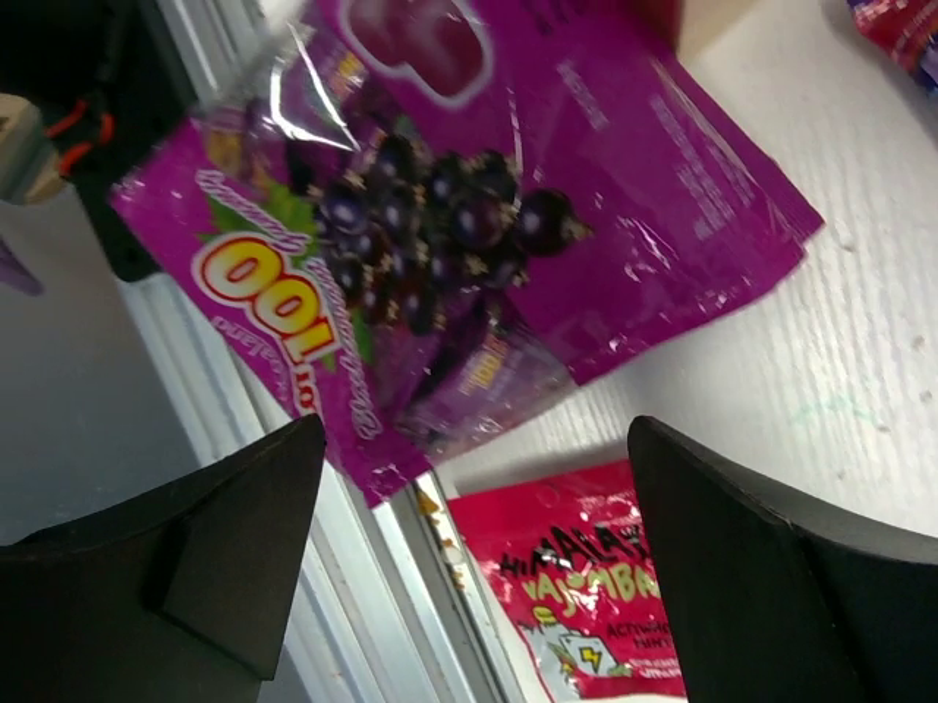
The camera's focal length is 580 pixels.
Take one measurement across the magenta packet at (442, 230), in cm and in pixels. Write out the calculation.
True span ≈ 14.6 cm
Edge pixels: (265, 383), (660, 44)
Span in pixels = √((660 − 265)² + (383 − 44)²) = 521 px
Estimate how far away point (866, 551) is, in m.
0.062
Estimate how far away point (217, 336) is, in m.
0.250
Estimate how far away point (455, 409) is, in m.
0.157
